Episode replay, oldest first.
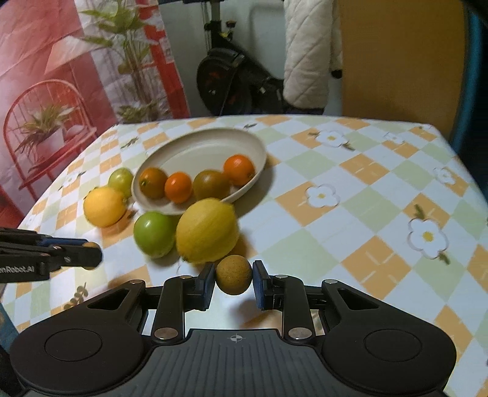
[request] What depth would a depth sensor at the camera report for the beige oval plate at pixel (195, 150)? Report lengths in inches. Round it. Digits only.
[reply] 15
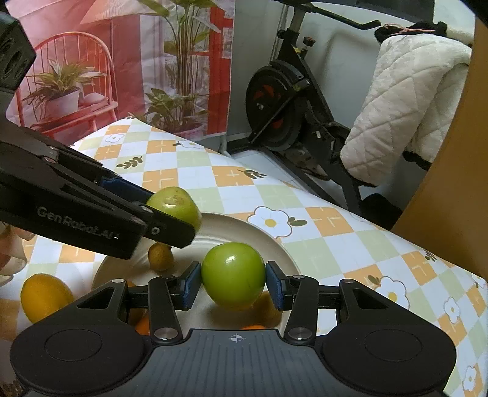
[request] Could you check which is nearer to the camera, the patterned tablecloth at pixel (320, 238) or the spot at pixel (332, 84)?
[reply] patterned tablecloth at pixel (320, 238)
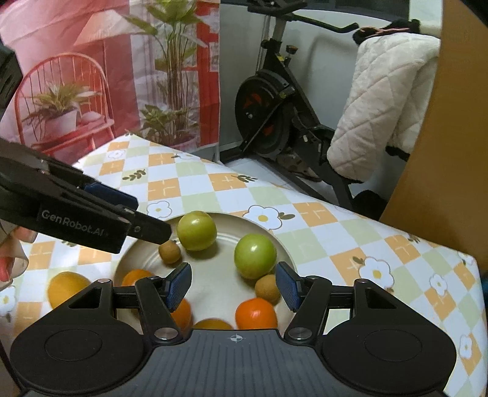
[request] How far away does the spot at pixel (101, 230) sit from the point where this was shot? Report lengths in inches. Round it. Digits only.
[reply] 4
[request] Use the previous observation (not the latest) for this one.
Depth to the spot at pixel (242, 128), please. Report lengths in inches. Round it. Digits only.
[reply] 56
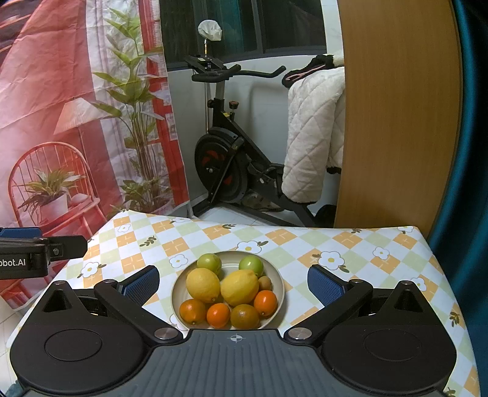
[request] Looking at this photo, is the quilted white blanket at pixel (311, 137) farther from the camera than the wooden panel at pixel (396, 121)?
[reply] Yes
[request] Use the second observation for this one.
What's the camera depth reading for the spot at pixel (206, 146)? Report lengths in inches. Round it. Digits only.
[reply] 45
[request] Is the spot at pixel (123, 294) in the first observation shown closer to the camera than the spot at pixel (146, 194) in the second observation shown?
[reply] Yes
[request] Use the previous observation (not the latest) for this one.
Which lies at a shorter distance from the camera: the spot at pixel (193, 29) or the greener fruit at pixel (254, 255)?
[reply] greener fruit at pixel (254, 255)
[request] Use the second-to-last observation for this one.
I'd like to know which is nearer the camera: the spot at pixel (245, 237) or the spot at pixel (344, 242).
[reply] spot at pixel (245, 237)
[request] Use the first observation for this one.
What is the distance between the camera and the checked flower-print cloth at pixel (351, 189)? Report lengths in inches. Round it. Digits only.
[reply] 10
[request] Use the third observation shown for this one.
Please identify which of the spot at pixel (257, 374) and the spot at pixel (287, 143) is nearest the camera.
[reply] spot at pixel (257, 374)
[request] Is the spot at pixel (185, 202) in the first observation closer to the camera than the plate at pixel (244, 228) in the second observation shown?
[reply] No
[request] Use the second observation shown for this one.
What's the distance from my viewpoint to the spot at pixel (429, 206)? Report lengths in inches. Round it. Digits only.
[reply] 13
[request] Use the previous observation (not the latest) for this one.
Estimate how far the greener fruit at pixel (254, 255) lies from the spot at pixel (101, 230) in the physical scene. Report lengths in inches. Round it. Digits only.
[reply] 6
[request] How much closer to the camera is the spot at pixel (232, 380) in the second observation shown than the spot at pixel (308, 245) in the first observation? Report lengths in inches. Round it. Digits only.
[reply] 7
